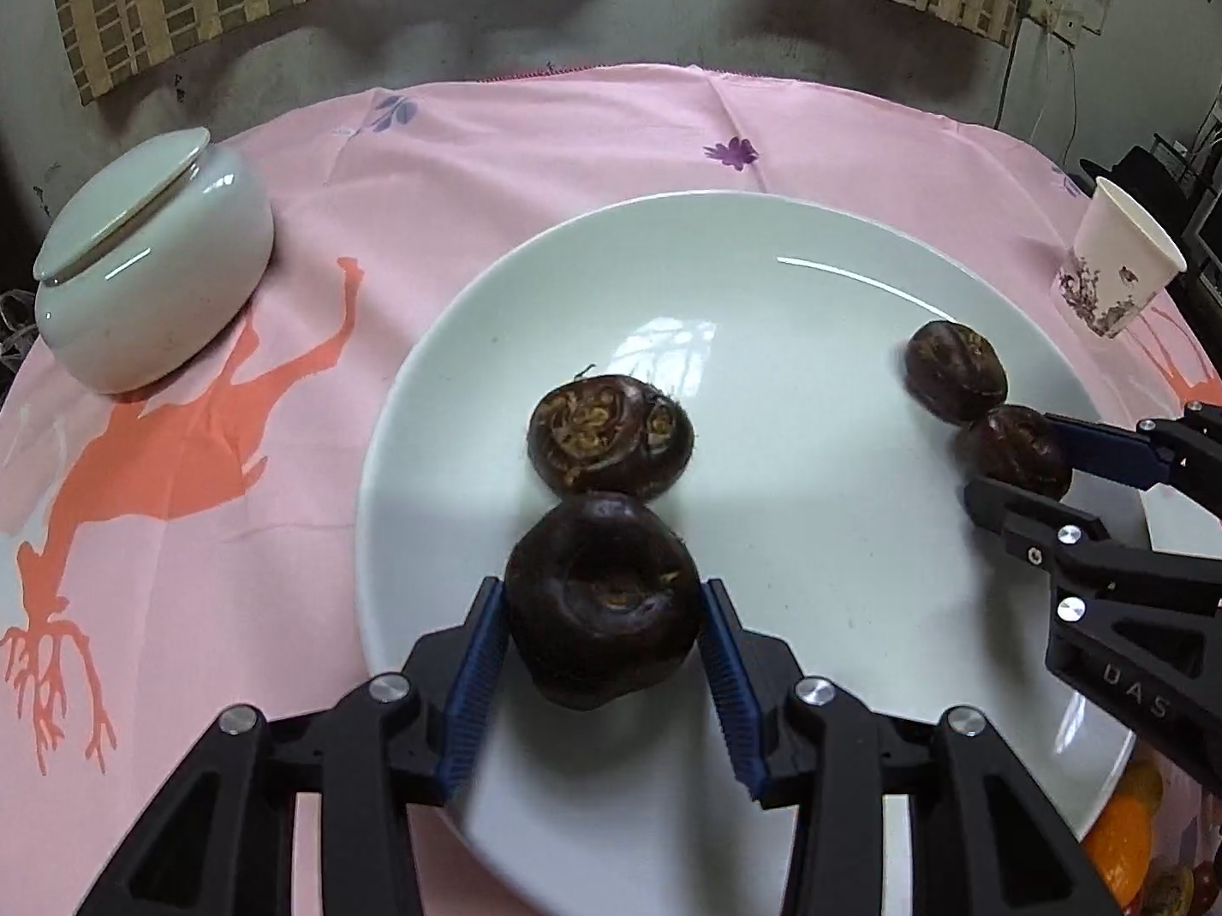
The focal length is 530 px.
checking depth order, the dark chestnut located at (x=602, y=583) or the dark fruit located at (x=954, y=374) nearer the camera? the dark chestnut
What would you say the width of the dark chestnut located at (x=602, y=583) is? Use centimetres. about 4.2 centimetres
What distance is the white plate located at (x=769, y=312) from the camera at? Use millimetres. about 184 millimetres
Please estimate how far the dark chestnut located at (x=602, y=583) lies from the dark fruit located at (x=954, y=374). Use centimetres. about 14.3 centimetres
